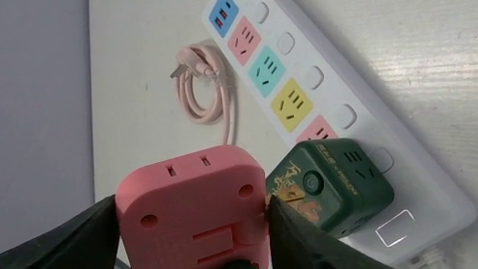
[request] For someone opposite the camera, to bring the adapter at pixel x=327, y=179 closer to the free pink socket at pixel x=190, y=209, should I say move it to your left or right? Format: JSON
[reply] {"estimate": "right"}
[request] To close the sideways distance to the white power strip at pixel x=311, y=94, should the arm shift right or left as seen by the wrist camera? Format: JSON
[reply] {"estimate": "right"}
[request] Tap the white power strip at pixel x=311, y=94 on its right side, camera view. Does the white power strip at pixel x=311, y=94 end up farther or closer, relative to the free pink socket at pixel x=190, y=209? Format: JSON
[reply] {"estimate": "closer"}
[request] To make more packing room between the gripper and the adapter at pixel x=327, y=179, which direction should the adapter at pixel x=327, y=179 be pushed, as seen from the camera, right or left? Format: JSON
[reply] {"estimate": "right"}
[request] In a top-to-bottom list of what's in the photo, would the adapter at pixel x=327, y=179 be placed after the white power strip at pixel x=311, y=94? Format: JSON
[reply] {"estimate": "yes"}
